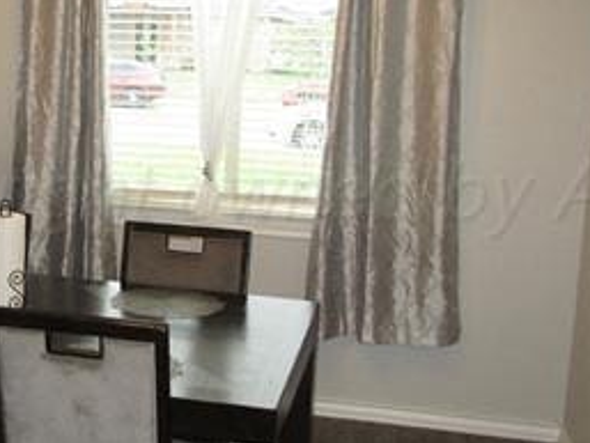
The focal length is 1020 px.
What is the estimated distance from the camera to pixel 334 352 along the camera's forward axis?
15.2 feet

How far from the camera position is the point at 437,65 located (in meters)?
4.25

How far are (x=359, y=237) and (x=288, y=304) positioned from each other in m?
1.02

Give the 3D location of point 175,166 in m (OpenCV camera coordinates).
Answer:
(-0.54, -0.25, 4.58)

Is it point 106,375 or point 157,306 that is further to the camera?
point 157,306

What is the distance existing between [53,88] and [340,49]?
4.13ft

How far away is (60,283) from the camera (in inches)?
137

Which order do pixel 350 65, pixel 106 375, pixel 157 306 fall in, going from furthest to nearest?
pixel 350 65 → pixel 157 306 → pixel 106 375

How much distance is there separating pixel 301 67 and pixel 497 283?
1234 mm

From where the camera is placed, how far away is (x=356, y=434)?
4.51 m

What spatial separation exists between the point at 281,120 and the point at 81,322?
7.51ft

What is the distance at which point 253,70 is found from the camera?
445 cm

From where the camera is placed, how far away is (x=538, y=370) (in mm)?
4574

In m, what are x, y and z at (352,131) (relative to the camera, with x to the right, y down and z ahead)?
(0.23, -0.37, 4.34)

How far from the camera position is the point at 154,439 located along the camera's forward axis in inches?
98.1

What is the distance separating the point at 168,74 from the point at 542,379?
2.08 meters

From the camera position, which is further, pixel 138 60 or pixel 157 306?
pixel 138 60

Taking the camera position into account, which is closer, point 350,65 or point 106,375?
point 106,375

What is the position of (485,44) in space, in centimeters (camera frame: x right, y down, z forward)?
(77, -73, 436)

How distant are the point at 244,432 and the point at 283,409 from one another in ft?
0.44

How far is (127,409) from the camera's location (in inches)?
97.2

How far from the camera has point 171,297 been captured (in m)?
3.42

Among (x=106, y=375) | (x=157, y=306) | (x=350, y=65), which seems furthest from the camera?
(x=350, y=65)
